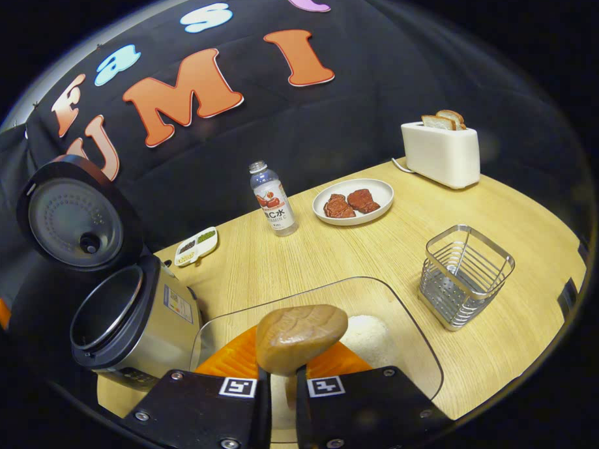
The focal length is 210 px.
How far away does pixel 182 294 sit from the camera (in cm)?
26.4

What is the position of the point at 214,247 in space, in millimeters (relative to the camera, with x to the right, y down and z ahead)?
(-230, 70, 534)

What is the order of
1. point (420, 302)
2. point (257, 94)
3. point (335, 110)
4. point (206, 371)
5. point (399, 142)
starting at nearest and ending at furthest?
point (206, 371) → point (420, 302) → point (257, 94) → point (335, 110) → point (399, 142)

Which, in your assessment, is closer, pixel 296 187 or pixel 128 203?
pixel 128 203

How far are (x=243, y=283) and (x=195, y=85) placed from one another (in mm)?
649

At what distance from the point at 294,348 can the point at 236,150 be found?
0.639m

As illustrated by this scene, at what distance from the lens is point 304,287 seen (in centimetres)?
33.3

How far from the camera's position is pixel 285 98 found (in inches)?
20.75

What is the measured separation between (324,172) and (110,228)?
631 mm

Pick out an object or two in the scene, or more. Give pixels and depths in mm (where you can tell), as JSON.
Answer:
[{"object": "clear glass tray", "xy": [415, 347]}, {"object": "wire chopstick holder", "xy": [463, 275]}, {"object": "rice cooker", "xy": [137, 318], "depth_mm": 146}, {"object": "drink bottle", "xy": [273, 199], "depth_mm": 429}, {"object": "small divided dish", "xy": [197, 246], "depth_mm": 563}, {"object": "white toaster", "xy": [442, 152], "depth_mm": 366}]

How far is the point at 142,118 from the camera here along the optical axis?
1.423ft

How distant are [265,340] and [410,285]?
263 mm

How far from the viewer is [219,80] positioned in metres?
0.449

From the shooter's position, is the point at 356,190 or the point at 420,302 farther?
the point at 356,190

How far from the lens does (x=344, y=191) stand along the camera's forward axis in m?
0.553

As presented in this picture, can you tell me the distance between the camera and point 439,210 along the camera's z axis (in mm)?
370

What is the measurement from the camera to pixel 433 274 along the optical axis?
19.7cm

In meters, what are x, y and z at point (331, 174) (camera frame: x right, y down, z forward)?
(0.112, -0.194, 0.693)
